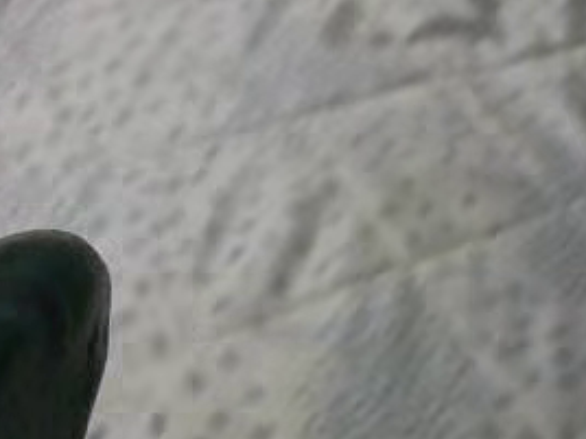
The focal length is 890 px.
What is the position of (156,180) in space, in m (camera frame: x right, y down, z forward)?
(-0.061, -0.017, 0.399)

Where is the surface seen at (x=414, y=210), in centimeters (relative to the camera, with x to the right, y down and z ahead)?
(5.7, -0.3, 41.7)

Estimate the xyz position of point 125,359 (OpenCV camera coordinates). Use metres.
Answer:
(-0.063, 0.053, 0.337)

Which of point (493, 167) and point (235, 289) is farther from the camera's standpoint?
point (493, 167)

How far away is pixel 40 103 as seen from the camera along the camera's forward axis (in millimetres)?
415

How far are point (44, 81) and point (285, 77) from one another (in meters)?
0.119

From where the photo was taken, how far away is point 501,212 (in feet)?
1.407

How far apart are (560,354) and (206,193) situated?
0.170 meters

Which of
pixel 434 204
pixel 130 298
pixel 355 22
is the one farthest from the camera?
pixel 355 22

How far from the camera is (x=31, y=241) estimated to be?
9.7 centimetres

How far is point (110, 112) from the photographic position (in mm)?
420

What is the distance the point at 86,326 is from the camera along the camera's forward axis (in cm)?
9.3

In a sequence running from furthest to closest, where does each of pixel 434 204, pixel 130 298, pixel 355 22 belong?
1. pixel 355 22
2. pixel 434 204
3. pixel 130 298

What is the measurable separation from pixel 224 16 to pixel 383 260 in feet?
0.578

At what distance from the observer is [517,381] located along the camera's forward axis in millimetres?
364

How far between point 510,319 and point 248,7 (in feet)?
0.751

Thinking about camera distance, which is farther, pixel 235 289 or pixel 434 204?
pixel 434 204

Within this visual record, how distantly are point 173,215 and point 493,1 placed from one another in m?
0.277

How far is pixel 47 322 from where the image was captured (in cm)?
8.2

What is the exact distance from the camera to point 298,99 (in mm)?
454

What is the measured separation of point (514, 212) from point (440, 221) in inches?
1.65

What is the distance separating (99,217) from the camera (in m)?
0.379

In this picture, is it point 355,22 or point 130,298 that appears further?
point 355,22
